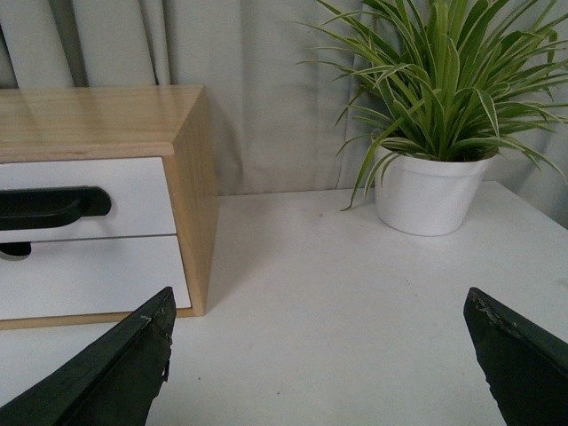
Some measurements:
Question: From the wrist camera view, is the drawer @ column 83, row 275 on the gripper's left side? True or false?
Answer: True.

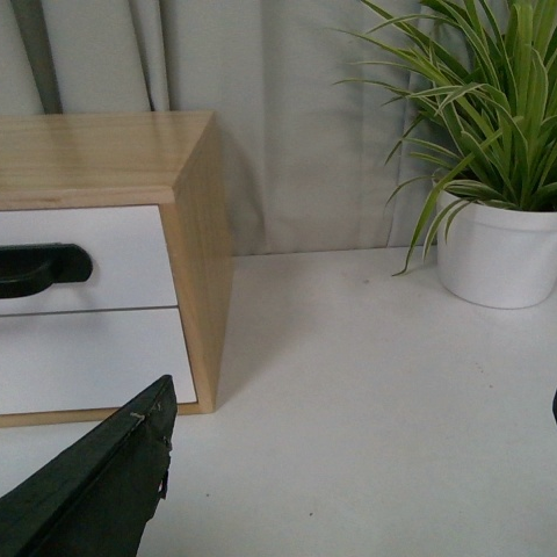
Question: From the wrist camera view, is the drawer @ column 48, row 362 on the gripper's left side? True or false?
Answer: True.

